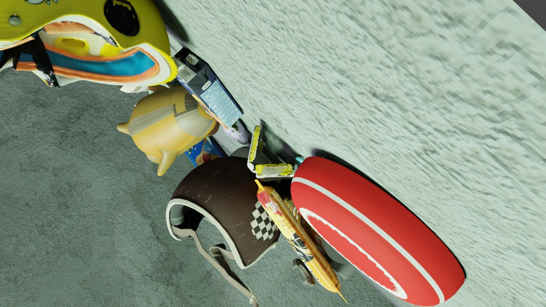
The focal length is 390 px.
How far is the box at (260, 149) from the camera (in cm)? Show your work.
Edge pixels: (254, 130), (293, 177)
Real size parallel to the image plane ≈ 9.9 cm
Size in the image = √((293 − 254)² + (177 − 130)²) = 61 px
Distance = focal length × real size / size in the image = 390 × 9.9 / 61 = 63.3 cm
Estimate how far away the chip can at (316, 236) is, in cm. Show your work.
Edge pixels: (284, 199), (344, 264)
Real size parallel to the image plane ≈ 15.7 cm
Size in the image = √((344 − 284)² + (264 − 199)²) = 88 px
Distance = focal length × real size / size in the image = 390 × 15.7 / 88 = 69.6 cm
